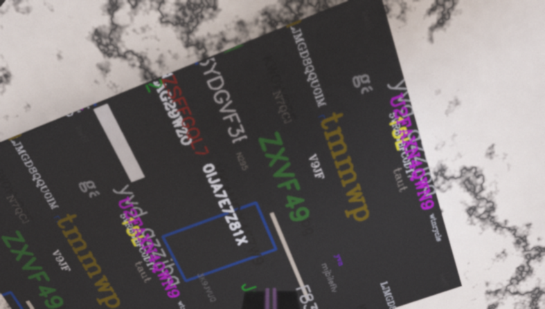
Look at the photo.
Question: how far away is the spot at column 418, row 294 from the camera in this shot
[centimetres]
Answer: It's about 17.7 cm away.

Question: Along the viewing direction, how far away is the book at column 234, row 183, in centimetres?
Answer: Somewhere near 16.0 cm.

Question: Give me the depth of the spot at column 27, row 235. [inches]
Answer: 6.5 in.

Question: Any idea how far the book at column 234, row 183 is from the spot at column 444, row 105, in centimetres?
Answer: Roughly 10.9 cm.

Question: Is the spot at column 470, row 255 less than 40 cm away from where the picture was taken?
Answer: Yes.

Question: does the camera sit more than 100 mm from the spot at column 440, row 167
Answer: Yes.

